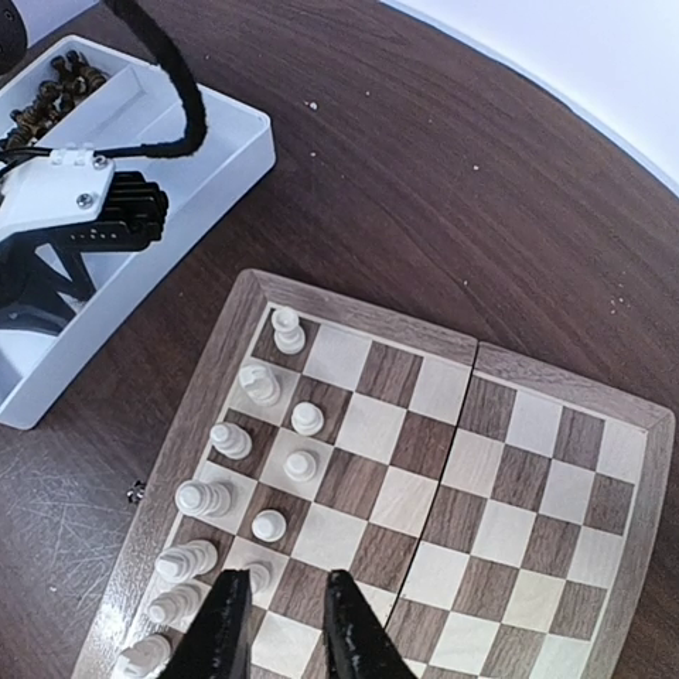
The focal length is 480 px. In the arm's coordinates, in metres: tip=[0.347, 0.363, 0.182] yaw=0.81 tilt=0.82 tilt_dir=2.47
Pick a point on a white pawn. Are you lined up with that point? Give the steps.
White pawn: pixel (286, 321)
Spot straight below the gripper: (312, 556)
Error right in the picture: about -0.007 m
Error up in the picture: about 0.113 m
Picture right, in the arm's axes = (cos(yaw), sin(yaw)) = (cos(0.81), sin(0.81)) = (0.689, 0.724)
Picture up, in the arm's axes = (-sin(yaw), cos(yaw)) = (-0.724, 0.689)
Move = error right * picture right + error up * picture up = -0.007 * (0.689, 0.724) + 0.113 * (-0.724, 0.689) = (-0.087, 0.073) m
Goal = tip + move = (0.347, 0.363) + (-0.087, 0.073) = (0.260, 0.436) m
Length of the move = sqrt((-0.087)^2 + 0.073^2) = 0.114 m
Lined up (within 0.02 m)? 0.114 >= 0.02, so no
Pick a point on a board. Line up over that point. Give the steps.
Board: pixel (484, 494)
Spot straight below the gripper: (312, 556)
Error right in the picture: about 0.090 m
Error up in the picture: about 0.024 m
Picture right, in the arm's axes = (cos(yaw), sin(yaw)) = (cos(0.81), sin(0.81)) = (0.689, 0.724)
Picture up, in the arm's axes = (-sin(yaw), cos(yaw)) = (-0.724, 0.689)
Move = error right * picture right + error up * picture up = 0.090 * (0.689, 0.724) + 0.024 * (-0.724, 0.689) = (0.045, 0.082) m
Goal = tip + move = (0.347, 0.363) + (0.045, 0.082) = (0.392, 0.445) m
Length of the move = sqrt(0.045^2 + 0.082^2) = 0.094 m
Lined up before the move (within 0.02 m)? 0.094 >= 0.02, so no
